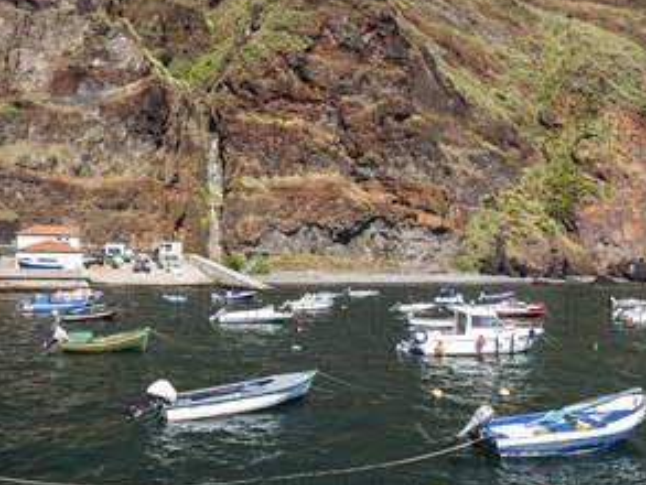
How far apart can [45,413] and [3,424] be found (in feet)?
7.30

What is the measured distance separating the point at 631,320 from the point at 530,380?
2908cm

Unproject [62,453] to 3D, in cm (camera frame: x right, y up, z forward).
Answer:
(-912, -737, 2635)

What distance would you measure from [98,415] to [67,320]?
27.1 metres

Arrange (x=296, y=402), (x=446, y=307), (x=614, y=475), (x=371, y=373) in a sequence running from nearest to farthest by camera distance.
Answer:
(x=614, y=475)
(x=296, y=402)
(x=371, y=373)
(x=446, y=307)

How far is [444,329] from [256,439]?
93.4 ft

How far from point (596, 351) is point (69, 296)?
140 feet

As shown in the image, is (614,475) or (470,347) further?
(470,347)

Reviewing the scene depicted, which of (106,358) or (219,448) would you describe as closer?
(219,448)

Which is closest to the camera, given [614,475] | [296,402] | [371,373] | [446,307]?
[614,475]

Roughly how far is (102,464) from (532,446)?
50.0 feet

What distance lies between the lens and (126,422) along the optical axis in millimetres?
30951

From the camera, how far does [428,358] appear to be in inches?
1836

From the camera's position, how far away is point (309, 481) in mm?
24172

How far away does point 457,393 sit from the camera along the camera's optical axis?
37178 millimetres

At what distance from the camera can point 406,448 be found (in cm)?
2772

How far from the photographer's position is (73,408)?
32625mm

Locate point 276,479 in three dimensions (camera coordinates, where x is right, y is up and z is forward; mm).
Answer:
(-1491, -7723, 24388)

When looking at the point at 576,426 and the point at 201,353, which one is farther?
the point at 201,353

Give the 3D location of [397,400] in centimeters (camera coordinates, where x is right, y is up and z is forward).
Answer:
(365, -758, 3557)

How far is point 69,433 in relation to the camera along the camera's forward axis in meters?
28.9

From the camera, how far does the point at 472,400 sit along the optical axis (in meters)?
35.7

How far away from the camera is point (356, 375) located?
41277 millimetres
